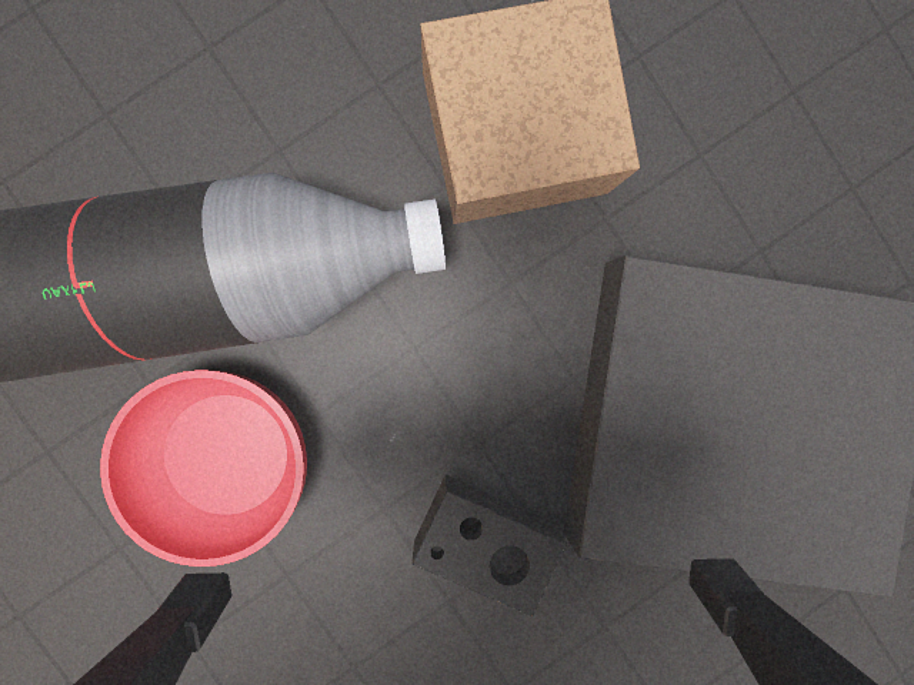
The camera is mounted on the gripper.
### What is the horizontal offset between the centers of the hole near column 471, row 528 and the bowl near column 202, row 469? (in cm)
12.4

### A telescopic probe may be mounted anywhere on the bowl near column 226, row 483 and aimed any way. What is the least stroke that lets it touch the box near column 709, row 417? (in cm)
13.0

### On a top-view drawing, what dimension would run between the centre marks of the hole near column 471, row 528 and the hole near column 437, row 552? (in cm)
1.9

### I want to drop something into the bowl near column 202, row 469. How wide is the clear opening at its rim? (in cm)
8.1

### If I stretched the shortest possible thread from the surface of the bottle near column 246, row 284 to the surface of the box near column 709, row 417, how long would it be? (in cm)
8.1

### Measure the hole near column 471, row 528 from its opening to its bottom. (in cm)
1.6

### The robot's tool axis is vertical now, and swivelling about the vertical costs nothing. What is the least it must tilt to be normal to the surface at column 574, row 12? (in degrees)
0

